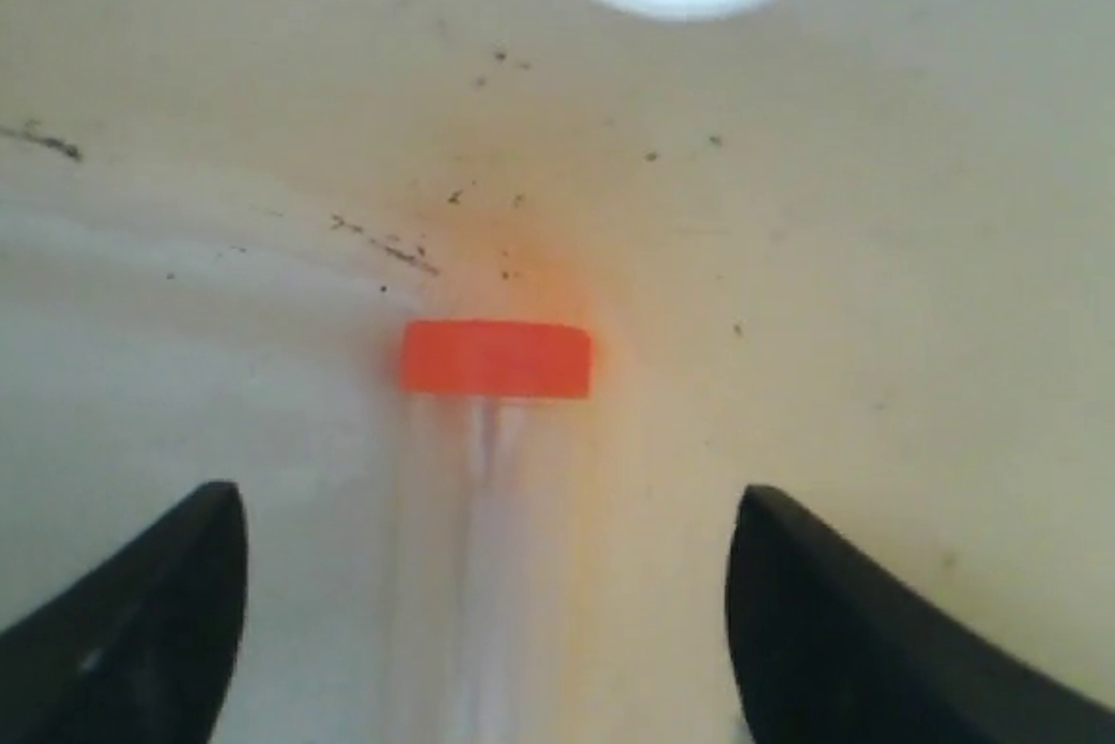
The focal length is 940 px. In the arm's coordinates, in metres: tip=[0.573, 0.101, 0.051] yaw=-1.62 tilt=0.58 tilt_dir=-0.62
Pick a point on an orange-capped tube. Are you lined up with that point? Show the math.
Orange-capped tube: at (488, 444)
Where the gripper would land: (398, 512)
Gap right in the picture ≈ 0.016 m
Gap up in the picture ≈ 0.012 m
Picture right, in the arm's axes = (cos(yaw), sin(yaw)) = (cos(-1.62), sin(-1.62)) = (-0.049, -0.999)
Picture up, in the arm's axes = (-sin(yaw), cos(yaw)) = (0.999, -0.049)
Move = gap right × picture right + gap up × picture up = 0.016 × (-0.049, -0.999) + 0.012 × (0.999, -0.049) = (0.011, -0.017) m
Goal = tip + move = (0.573, 0.101) + (0.011, -0.017) = (0.584, 0.084) m
Length of the move = √(0.011² + (-0.017)²) = 0.02025 m
Lined up (within 0.02 m)? 0.02025 ≥ 0.02, so no
